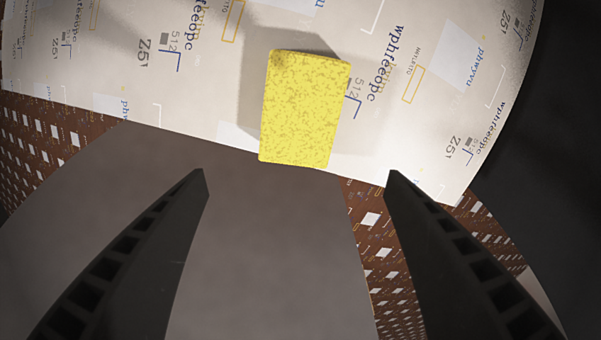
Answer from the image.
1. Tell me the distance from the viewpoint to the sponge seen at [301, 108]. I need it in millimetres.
The depth is 168mm.
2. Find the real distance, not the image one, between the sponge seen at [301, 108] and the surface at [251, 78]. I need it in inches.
I get 2.3in.
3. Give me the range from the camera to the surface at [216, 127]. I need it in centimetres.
Roughly 20.9cm.
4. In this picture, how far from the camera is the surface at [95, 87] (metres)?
Around 0.171m.
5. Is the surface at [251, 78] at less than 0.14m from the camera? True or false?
False
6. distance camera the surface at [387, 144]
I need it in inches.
The depth is 8.8in.
